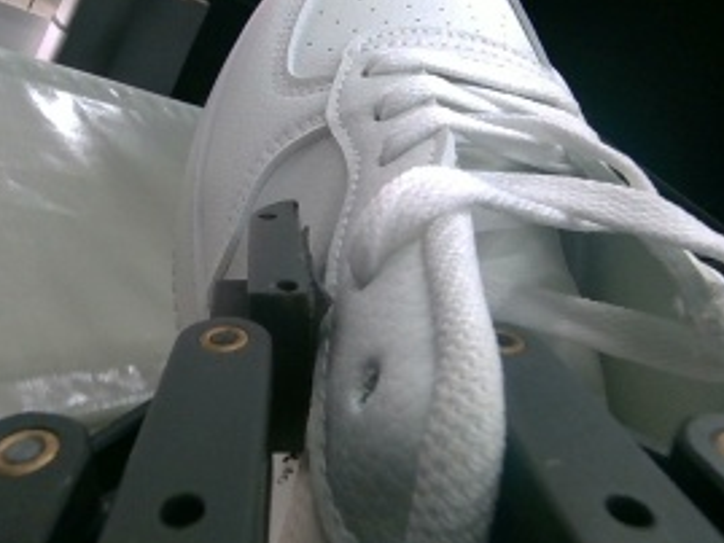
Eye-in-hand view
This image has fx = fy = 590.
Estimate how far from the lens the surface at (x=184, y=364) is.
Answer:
Roughly 70 mm.
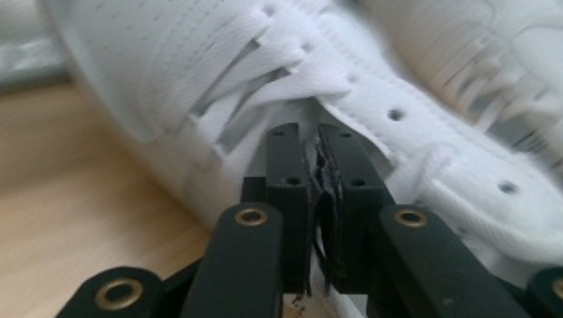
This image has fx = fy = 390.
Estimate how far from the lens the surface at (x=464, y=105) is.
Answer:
Roughly 269 mm.
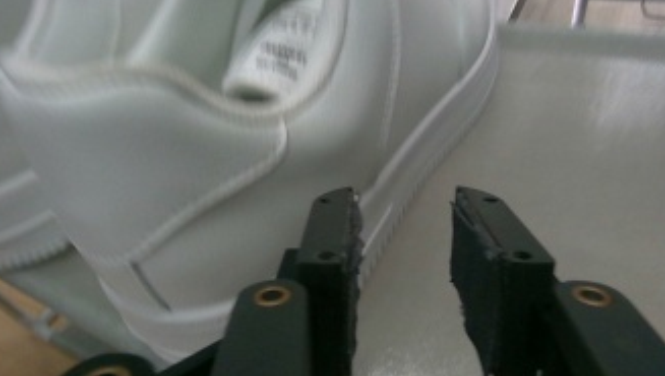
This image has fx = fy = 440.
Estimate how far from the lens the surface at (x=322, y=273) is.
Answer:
Roughly 75 mm.
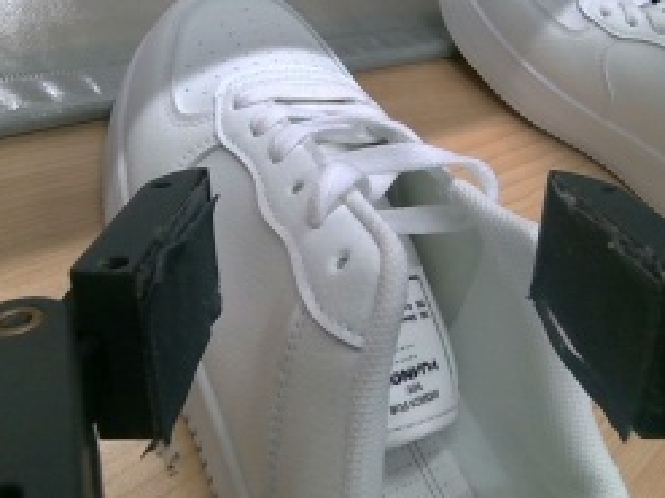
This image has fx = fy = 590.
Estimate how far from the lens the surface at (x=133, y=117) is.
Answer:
Roughly 204 mm.
